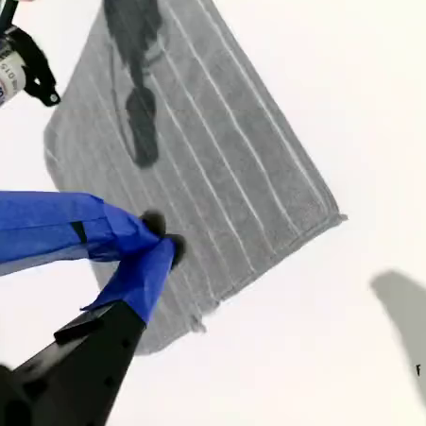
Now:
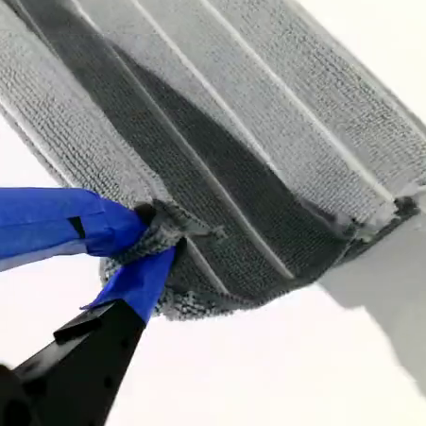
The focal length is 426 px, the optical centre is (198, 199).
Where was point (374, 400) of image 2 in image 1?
[296, 338]
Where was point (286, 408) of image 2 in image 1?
[236, 334]
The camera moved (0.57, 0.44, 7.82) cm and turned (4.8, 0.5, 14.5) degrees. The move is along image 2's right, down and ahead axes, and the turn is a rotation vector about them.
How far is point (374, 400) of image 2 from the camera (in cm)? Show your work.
Match in image 1: (296, 338)
Lens distortion: small
Without the rotation = (296, 338) rotated by (-4.8, -0.5, -14.5) degrees = (332, 348)
Parallax in y = 348 - 400 = -52 px
Pixels from centre = 348 - 199 = 149 px
Depth = (focal length · move down - pixels from centre · move ahead) / parallax = (426 · 0.44 - 149 · 7.82) / (-52) = (187.44 - 1165.18) / (-52) = -977.74 / (-52) = 18.8 cm
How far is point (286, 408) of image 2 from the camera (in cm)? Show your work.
Match in image 1: (236, 334)
Lens distortion: small
Without the rotation = (236, 334) rotated by (-4.8, -0.5, -14.5) degrees = (271, 360)
Parallax in y = 360 - 408 = -48 px
Pixels from centre = 360 - 199 = 161 px
Depth = (focal length · move down - pixels from centre · move ahead) / parallax = (426 · 0.44 - 161 · 7.82) / (-48) = (187.44 - 1259.02) / (-48) = -1071.58 / (-48) = 22.3 cm
